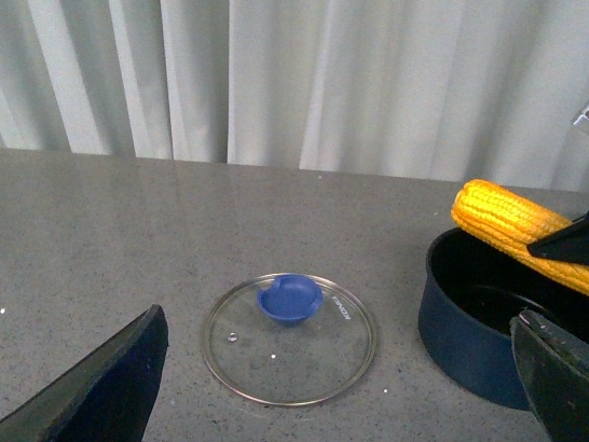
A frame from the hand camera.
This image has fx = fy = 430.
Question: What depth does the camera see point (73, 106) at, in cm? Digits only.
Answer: 75.7

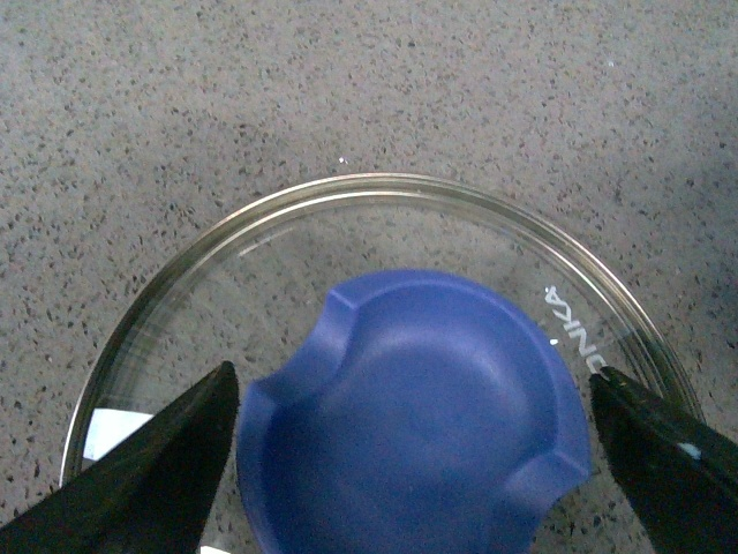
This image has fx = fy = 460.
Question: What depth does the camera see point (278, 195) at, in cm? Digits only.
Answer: 15.4

